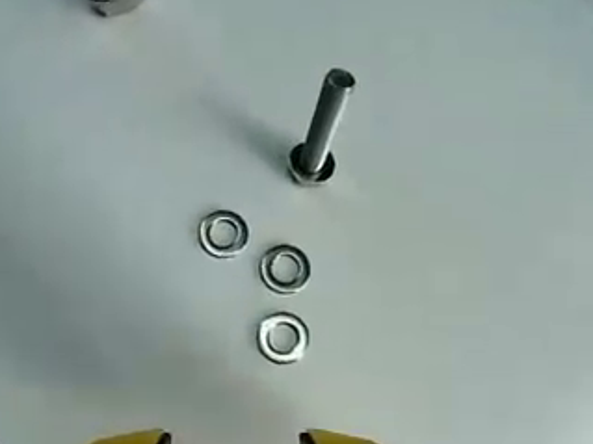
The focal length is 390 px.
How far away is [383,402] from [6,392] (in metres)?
0.155

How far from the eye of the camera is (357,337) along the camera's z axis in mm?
149

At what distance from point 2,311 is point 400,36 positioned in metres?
0.254

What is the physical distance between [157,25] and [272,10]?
0.066 m

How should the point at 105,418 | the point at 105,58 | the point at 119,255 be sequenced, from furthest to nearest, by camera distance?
the point at 105,58 → the point at 119,255 → the point at 105,418

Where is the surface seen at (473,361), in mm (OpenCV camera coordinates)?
(81, 58, 154)

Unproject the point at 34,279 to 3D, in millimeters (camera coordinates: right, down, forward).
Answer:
(-107, 22, 135)

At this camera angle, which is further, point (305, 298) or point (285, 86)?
point (285, 86)

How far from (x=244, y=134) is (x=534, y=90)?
0.204 meters

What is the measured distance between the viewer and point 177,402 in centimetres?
12.9

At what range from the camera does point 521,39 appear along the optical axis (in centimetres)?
24.5

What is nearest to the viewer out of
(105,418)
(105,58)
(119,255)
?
(105,418)

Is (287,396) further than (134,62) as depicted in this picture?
No

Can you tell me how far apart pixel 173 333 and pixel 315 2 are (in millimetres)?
201

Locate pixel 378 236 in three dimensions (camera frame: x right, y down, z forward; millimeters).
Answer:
(35, 6, 165)

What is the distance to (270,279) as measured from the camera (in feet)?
0.494

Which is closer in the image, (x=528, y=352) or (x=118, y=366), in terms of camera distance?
(x=118, y=366)

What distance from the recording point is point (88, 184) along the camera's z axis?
0.153 metres

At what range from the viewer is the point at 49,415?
0.385 ft

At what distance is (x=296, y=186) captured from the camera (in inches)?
6.57

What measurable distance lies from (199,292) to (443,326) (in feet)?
0.338

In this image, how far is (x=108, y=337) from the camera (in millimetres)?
133

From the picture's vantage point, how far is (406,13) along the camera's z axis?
22.4 cm
